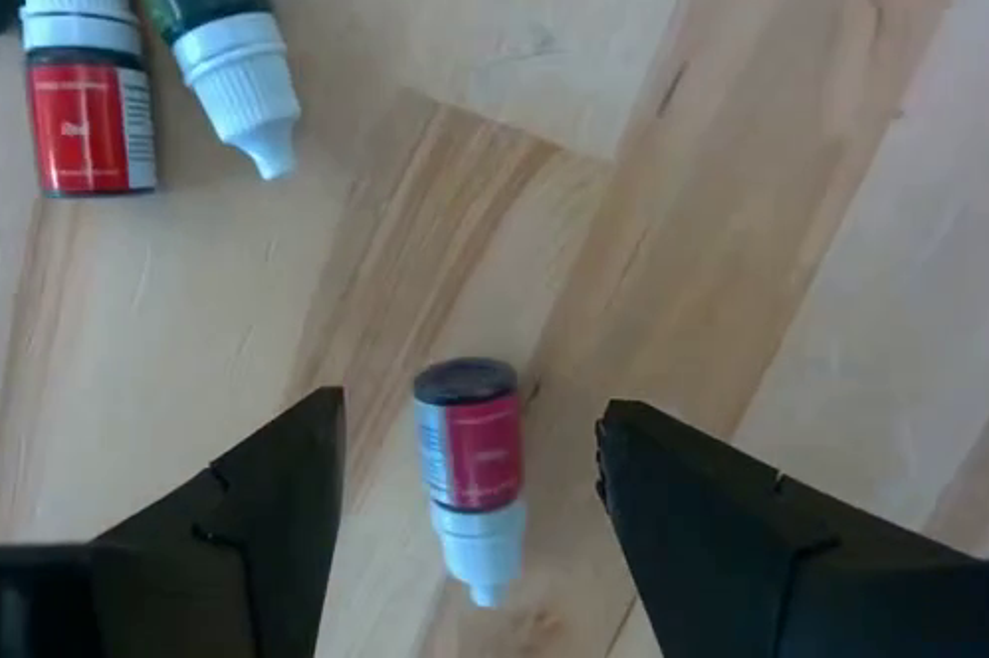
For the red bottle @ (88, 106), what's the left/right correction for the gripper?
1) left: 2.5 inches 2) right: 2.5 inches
1)
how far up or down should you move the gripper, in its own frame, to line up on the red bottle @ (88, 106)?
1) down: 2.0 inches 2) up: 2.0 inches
2)
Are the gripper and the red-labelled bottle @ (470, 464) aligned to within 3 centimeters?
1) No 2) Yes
2)
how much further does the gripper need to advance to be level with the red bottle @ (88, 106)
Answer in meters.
0.011 meters
